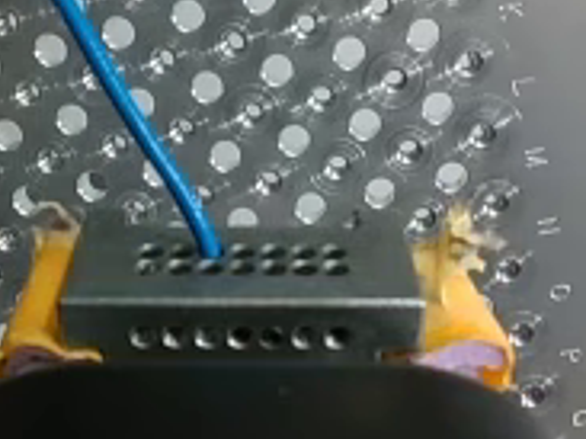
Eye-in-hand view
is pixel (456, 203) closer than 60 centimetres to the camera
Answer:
yes
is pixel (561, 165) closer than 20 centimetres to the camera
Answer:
no
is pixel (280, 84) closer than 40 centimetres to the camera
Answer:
yes
